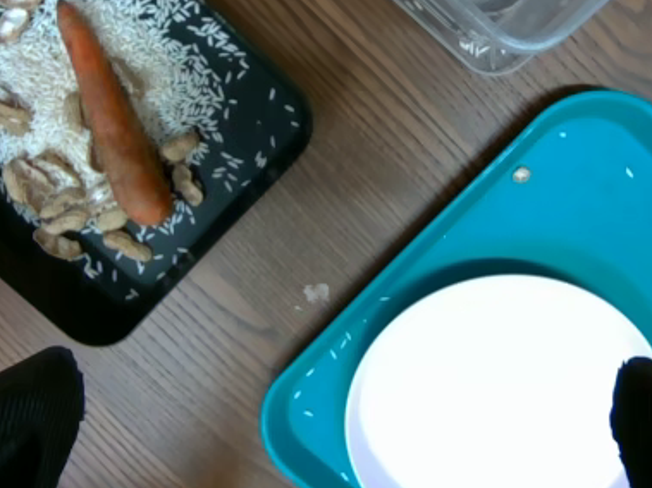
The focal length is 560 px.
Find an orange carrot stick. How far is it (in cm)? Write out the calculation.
Location: (128, 153)
Edge pixels: (59, 0), (157, 224)
Span in the image = √((157 - 59)² + (224 - 0)²) = 244 px
True span ≈ 13.4 cm
Depth = focal length · true span / span in the image = 560 · 13.4 / 244 = 30.8 cm
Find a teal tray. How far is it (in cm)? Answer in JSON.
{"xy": [628, 222], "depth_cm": 31.8}
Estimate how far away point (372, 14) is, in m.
0.307
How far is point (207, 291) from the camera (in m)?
0.339
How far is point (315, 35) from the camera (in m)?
0.310
